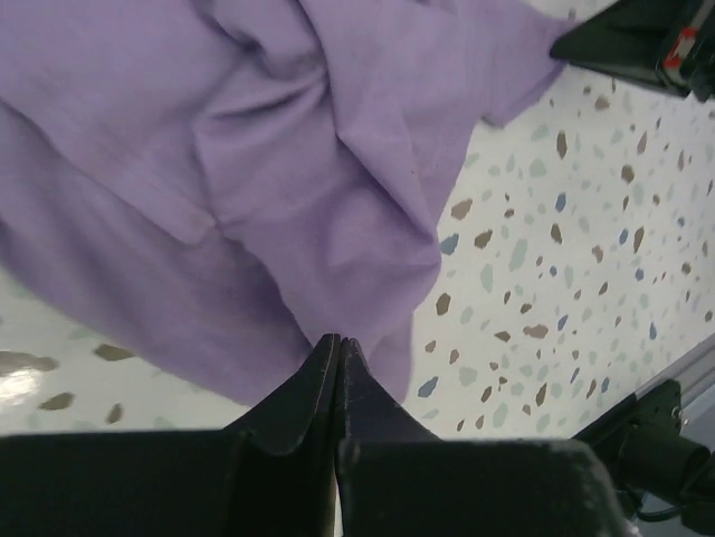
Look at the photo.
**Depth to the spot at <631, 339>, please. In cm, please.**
43.8 cm

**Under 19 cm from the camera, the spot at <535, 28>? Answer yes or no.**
no

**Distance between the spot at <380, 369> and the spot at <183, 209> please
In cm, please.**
15.1 cm

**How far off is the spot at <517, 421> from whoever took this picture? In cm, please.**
36.5 cm

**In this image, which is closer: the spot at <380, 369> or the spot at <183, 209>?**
the spot at <183, 209>

